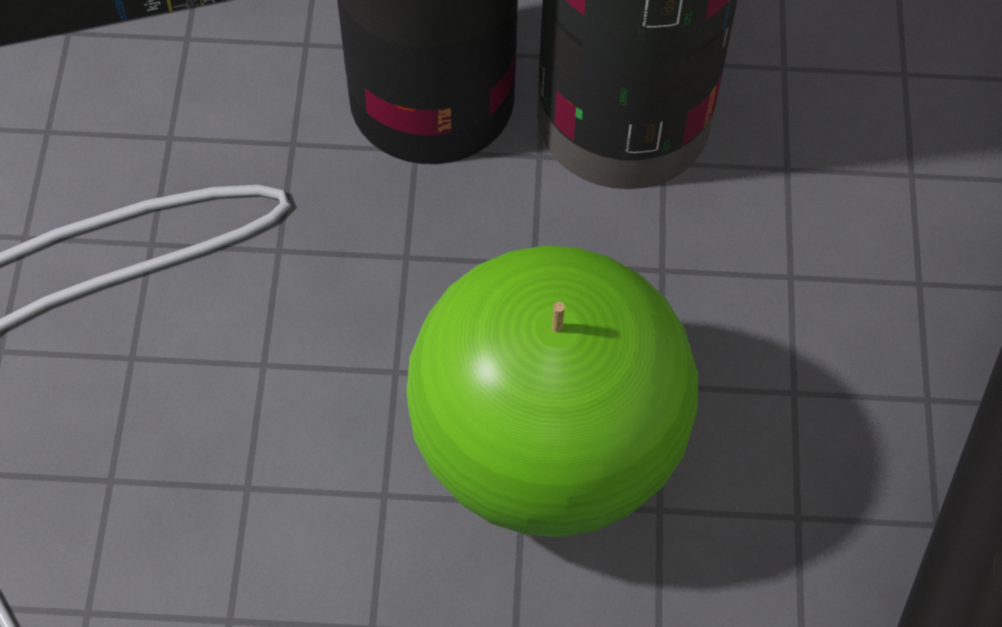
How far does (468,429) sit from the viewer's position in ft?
1.29

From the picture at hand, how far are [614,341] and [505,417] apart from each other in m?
0.03

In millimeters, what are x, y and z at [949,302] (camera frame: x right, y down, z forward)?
(124, -3, 473)

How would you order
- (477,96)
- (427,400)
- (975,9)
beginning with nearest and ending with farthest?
(427,400) < (477,96) < (975,9)

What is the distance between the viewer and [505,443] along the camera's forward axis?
15.39 inches

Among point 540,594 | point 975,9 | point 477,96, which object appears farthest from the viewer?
point 975,9

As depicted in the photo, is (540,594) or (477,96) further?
(477,96)

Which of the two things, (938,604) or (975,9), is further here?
(975,9)

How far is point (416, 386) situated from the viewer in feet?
1.34

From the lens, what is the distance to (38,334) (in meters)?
0.47

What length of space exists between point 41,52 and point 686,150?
193mm

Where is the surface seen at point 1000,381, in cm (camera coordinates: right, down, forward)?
(12.8, 1.7, 44.0)

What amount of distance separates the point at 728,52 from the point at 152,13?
173 mm

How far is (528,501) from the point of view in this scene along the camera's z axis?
39.7cm

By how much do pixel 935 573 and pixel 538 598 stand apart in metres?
0.10

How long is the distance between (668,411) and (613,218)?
99 mm

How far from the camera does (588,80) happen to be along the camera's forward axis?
1.476ft

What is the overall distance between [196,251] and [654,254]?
0.13 meters

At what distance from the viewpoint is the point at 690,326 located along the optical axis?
46.9cm

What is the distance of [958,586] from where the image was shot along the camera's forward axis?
1.338 feet

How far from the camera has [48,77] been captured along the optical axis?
506 millimetres

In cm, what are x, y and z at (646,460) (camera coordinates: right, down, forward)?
(3.4, 3.4, 39.8)

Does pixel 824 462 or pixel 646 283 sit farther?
pixel 824 462
